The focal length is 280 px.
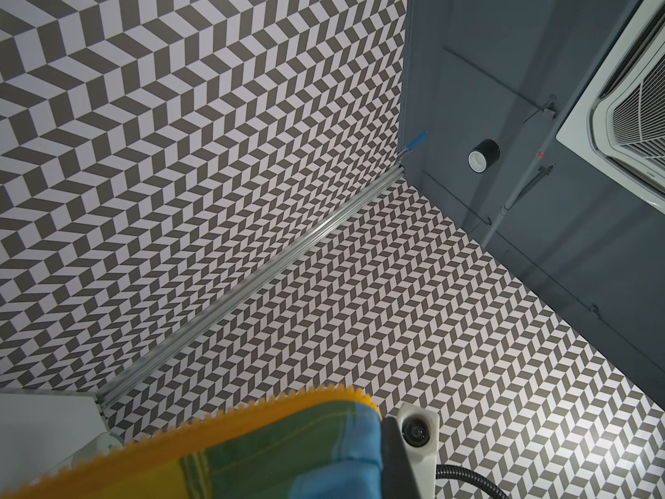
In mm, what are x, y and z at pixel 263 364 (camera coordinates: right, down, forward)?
(-161, 264, 683)

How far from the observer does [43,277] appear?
0.47 meters

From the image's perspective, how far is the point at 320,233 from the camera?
810 mm

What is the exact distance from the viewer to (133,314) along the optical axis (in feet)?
2.00

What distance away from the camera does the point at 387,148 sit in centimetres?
79.5

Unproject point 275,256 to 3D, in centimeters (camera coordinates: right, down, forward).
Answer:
(-14.5, 2.4, 78.2)

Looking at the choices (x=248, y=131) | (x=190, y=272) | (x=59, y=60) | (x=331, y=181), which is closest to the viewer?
(x=59, y=60)

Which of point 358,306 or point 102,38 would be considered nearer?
point 102,38

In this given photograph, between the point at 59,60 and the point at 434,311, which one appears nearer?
the point at 59,60

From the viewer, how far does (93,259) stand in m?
0.50

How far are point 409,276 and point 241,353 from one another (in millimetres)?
459

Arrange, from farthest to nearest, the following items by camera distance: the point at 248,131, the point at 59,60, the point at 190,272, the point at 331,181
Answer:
1. the point at 331,181
2. the point at 190,272
3. the point at 248,131
4. the point at 59,60

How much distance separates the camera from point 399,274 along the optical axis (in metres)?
0.73

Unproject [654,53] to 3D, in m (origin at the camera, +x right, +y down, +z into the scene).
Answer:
(1.178, -0.686, 0.927)

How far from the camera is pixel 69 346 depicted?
0.56 meters

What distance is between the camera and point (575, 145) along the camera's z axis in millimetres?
1228

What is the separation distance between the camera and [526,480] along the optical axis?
49.0cm

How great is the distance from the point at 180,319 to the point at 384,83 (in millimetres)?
696

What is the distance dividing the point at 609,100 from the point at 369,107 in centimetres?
120.8

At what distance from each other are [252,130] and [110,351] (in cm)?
51.5

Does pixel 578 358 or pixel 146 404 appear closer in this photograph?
pixel 578 358

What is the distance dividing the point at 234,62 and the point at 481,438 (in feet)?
2.56

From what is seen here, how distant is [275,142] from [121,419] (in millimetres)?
663
